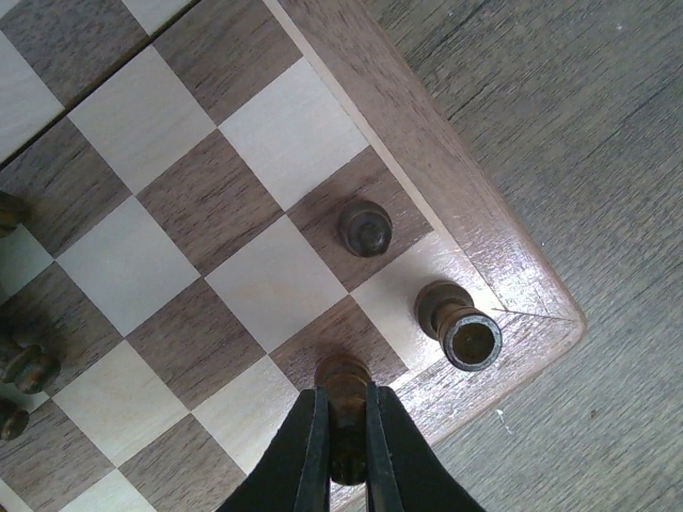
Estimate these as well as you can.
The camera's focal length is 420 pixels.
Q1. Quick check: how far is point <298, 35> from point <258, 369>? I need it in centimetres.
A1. 9.5 centimetres

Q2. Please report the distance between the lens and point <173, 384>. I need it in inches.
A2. 5.0 inches

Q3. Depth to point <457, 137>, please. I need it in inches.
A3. 4.6 inches

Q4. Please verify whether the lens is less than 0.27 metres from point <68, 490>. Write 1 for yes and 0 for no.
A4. 1

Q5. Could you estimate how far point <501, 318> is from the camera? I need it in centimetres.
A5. 12.5 centimetres

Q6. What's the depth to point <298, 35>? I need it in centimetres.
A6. 11.2 centimetres

